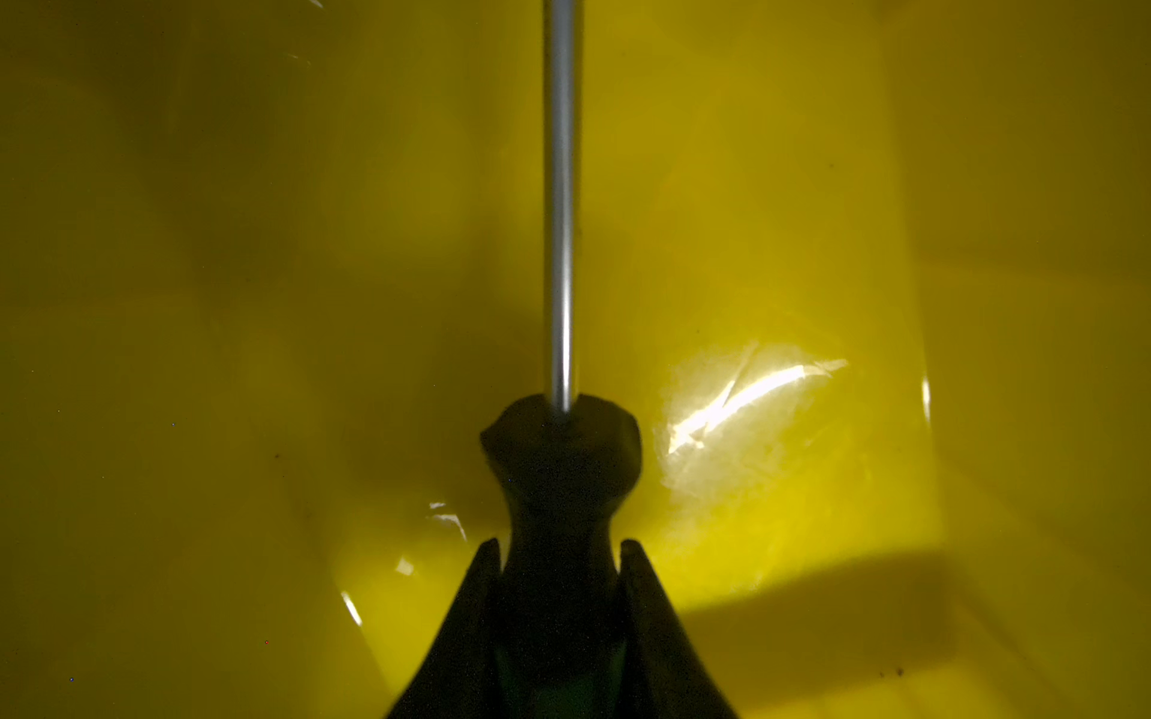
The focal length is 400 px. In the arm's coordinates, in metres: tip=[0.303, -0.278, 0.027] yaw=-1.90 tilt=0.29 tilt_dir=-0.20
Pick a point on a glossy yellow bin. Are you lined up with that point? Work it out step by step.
Glossy yellow bin: at (865, 308)
Spot straight below the gripper: (566, 578)
Gap right in the image: about 0.069 m
Gap up in the image: about 0.058 m
Image right, in the arm's axes = (cos(yaw), sin(yaw)) = (cos(-1.90), sin(-1.90)) = (-0.323, -0.946)
Image up, in the arm's axes = (-sin(yaw), cos(yaw)) = (0.946, -0.323)
Move = gap right * image right + gap up * image up = 0.069 * (-0.323, -0.946) + 0.058 * (0.946, -0.323) = (0.033, -0.084) m
New position = tip + move = (0.303, -0.278) + (0.033, -0.084) = (0.336, -0.362) m
Length of the move = sqrt(0.033^2 + (-0.084)^2) = 0.090 m
Lined up (within 0.02 m)? 0.090 >= 0.02, so no
